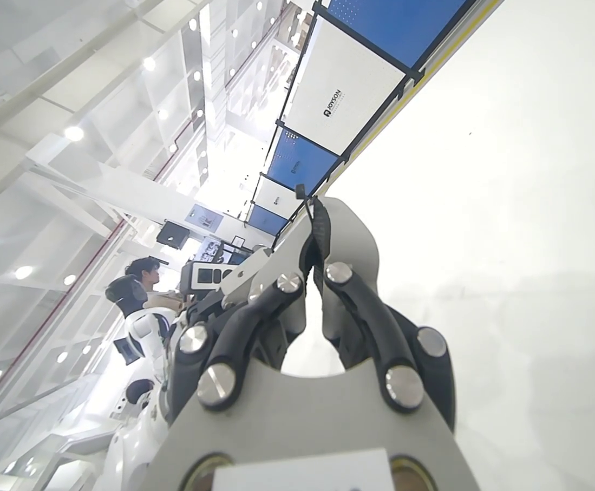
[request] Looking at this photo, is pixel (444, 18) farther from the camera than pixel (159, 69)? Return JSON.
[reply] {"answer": false}
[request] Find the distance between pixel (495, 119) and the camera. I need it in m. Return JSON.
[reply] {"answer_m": 0.21}
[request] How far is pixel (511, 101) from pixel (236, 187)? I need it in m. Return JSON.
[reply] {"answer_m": 5.99}
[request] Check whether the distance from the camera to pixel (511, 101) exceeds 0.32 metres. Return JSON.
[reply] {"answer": false}
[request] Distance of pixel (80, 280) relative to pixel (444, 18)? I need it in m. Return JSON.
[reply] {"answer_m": 6.79}
